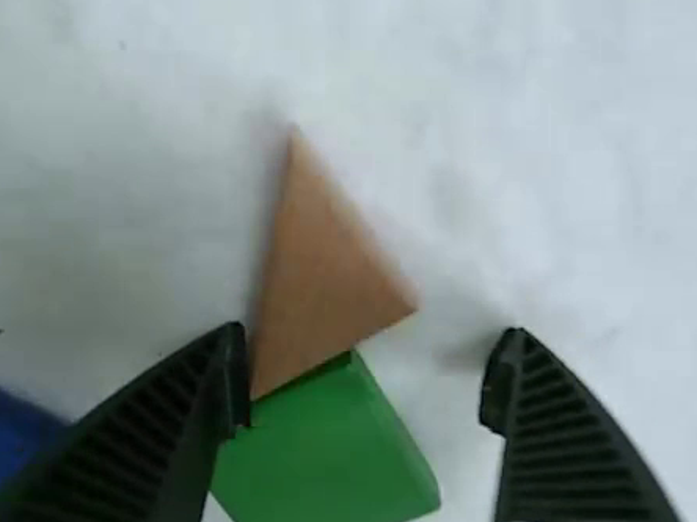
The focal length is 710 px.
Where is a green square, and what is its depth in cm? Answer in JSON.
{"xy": [324, 458], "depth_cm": 12.4}
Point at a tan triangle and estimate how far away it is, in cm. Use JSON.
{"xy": [317, 267], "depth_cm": 11.2}
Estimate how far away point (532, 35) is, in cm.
9.8
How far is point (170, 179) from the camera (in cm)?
11.0
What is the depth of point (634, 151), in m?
0.105
